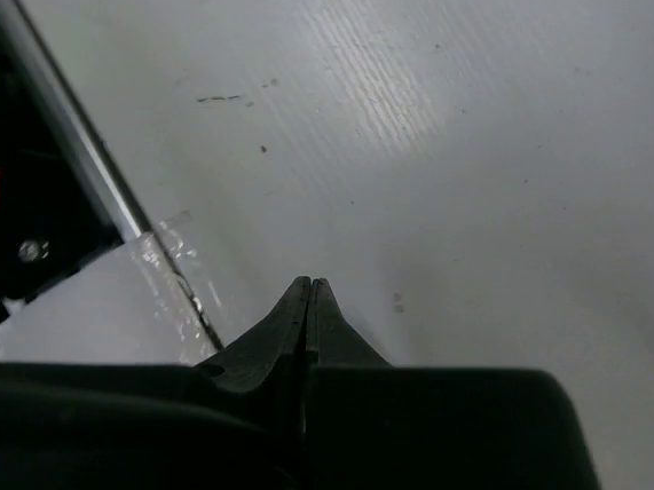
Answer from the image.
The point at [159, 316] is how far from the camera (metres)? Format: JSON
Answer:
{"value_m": 0.220}
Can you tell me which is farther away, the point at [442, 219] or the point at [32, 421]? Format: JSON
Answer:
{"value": "point at [442, 219]"}
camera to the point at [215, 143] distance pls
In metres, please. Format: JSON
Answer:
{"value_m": 0.213}
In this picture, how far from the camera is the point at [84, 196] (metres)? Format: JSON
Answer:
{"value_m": 0.220}
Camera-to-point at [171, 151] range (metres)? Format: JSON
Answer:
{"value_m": 0.217}
